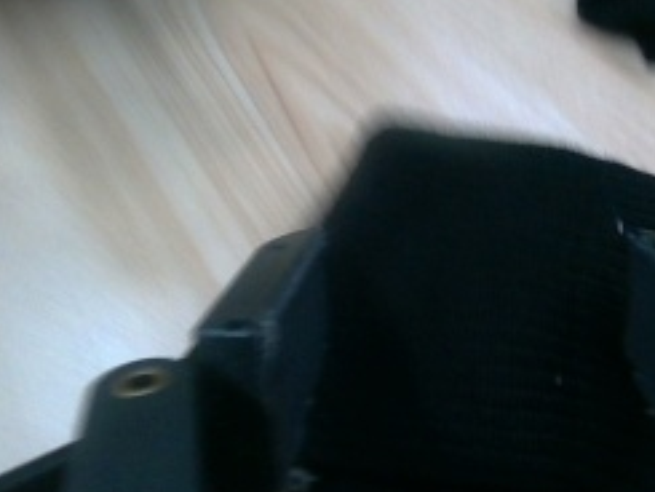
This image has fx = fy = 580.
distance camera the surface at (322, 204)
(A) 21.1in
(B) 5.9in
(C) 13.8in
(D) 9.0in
B
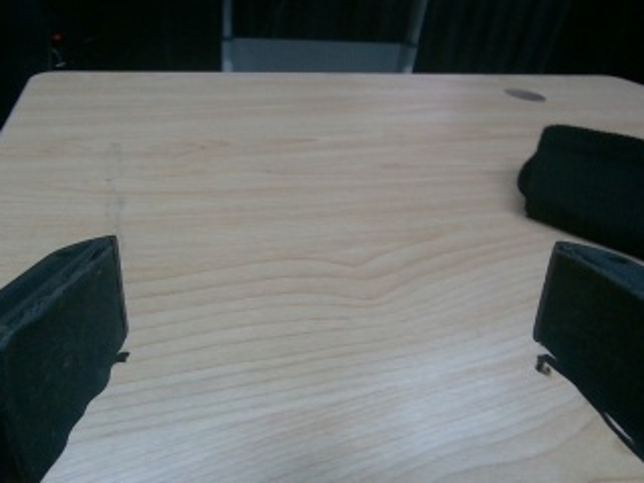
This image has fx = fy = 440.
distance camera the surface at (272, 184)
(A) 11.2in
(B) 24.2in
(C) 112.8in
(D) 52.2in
A
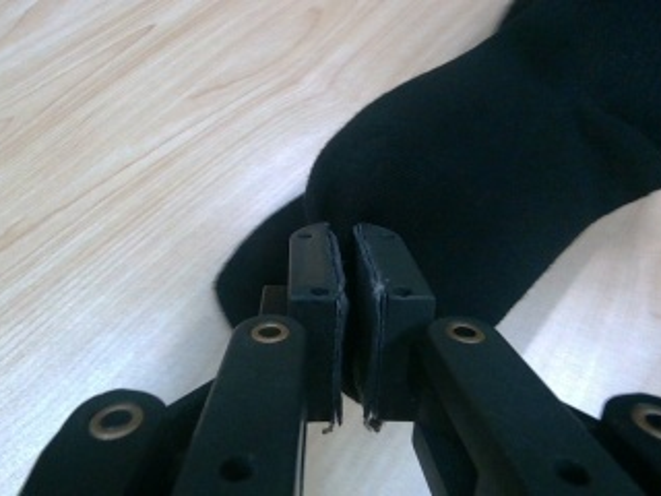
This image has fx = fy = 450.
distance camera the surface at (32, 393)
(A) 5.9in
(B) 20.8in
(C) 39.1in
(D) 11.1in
A
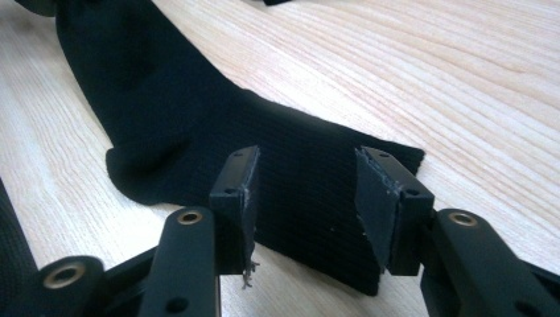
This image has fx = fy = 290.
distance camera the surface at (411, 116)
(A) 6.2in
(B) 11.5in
A
